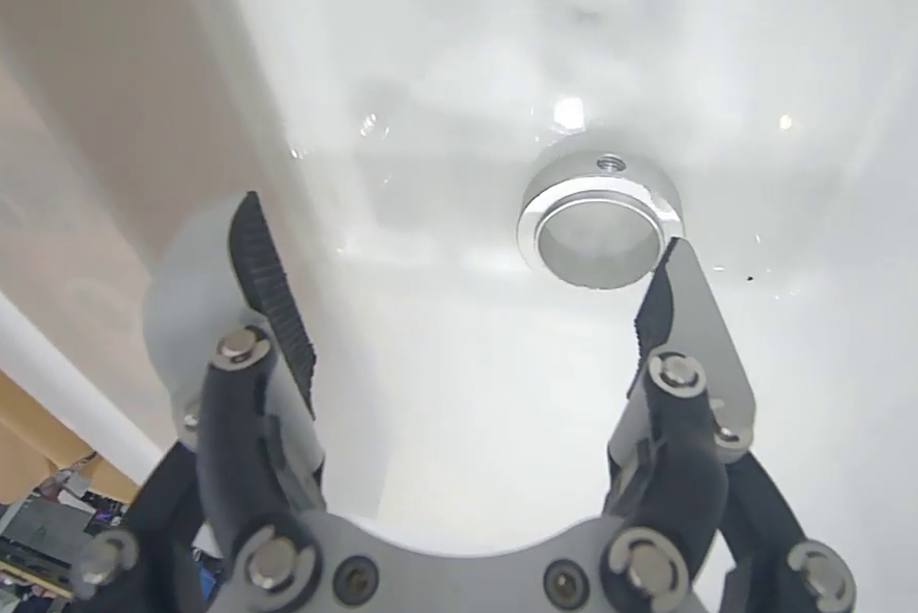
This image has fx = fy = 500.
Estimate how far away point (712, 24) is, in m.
0.12
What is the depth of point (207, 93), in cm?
14.0
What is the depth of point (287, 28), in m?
0.14
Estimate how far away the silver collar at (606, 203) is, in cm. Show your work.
Actual span ≈ 4.7 cm
Endpoints: (564, 283), (635, 150)
Apparent span = √((635 - 564)² + (283 - 150)²) = 151 px
Depth = focal length × actual span / apparent span = 500 × 4.7 / 151 = 15.6 cm
